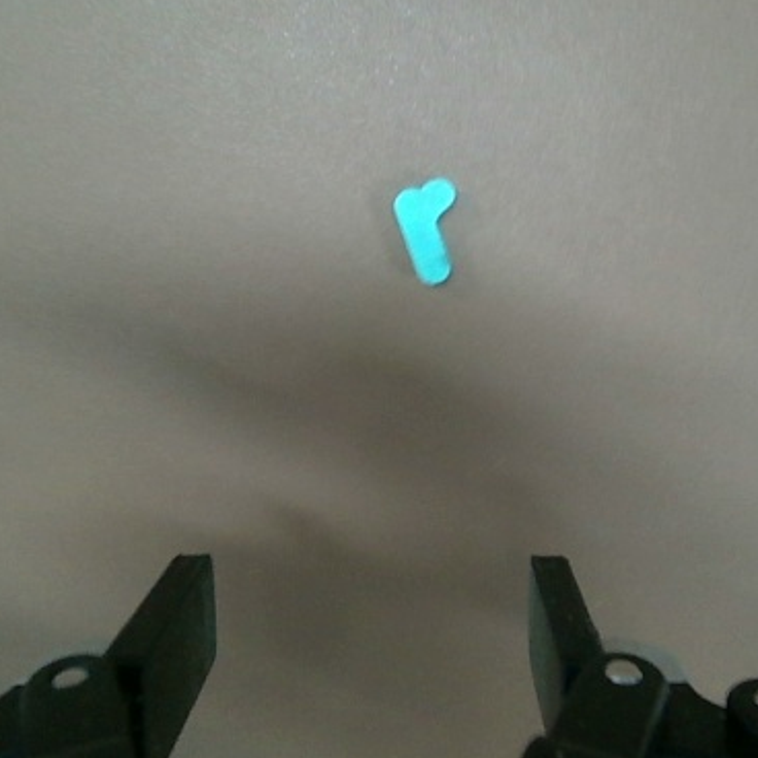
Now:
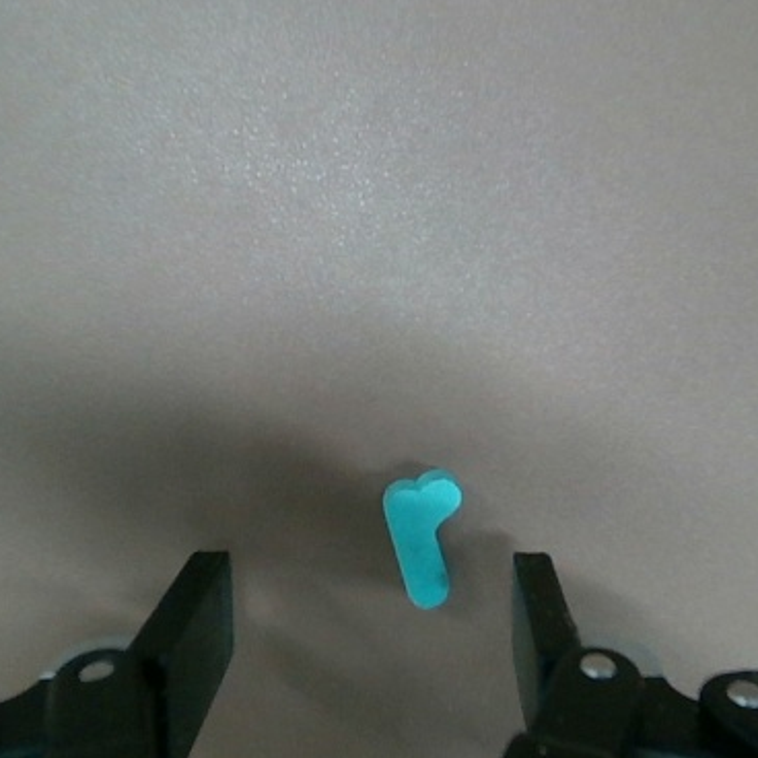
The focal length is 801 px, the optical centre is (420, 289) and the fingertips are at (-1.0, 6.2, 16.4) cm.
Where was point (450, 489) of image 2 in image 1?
[444, 187]
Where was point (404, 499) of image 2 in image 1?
[409, 196]
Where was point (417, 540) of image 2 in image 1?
[421, 228]
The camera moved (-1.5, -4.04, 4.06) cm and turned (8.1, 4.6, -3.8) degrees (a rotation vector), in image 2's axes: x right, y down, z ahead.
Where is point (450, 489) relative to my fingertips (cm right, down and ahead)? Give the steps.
In image 1: (444, 187)
Lens distortion: small
Without the rotation = (444, 187) rotated by (-8.1, -4.6, 3.8) degrees = (383, 300)
Shift in y = 300 - 489 = -189 px
Pixels from centre = 300 - 289 = 11 px
Depth = (focal length · move down - pixels from centre · move ahead) / shift = (801 · (-4.04) - 11 · 4.06) / (-189) = (-3236.04 - 44.66) / (-189) = -3280.7 / (-189) = 17.4 cm
Right of the camera = (x - centre x) · depth / focal length = (450 - 420) · 17.4 / 801 = 0.7 cm
Down from the camera = (y - centre y) · depth / focal length = (489 - 289) · 17.4 / 801 = 4.3 cm
From the fingertips = (right, down, depth) - fingertips = (0.7, 4.3, 17.4) - (-1.0, 6.2, 16.4) = (1.7, -1.9, 1.0) cm
If I closed now, would that point be between the fingertips? maybe
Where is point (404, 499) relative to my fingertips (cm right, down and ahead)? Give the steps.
In image 1: (409, 196)
Lens distortion: small
Without the rotation = (409, 196) rotated by (-8.1, -4.6, 3.8) degrees = (347, 307)
Shift in y = 307 - 499 = -192 px
Pixels from centre = 307 - 289 = 18 px
Depth = (focal length · move down - pixels from centre · move ahead) / shift = (801 · (-4.04) - 18 · 4.06) / (-192) = (-3236.04 - 73.08) / (-192) = -3309.12 / (-192) = 17.2 cm
Right of the camera = (x - centre x) · depth / focal length = (404 - 420) · 17.2 / 801 = -0.3 cm
Down from the camera = (y - centre y) · depth / focal length = (499 - 289) · 17.2 / 801 = 4.5 cm
From the fingertips = (right, down, depth) - fingertips = (-0.3, 4.5, 17.2) - (-1.0, 6.2, 16.4) = (0.7, -1.7, 0.8) cm
If I closed now, would that point be between the fingertips? maybe
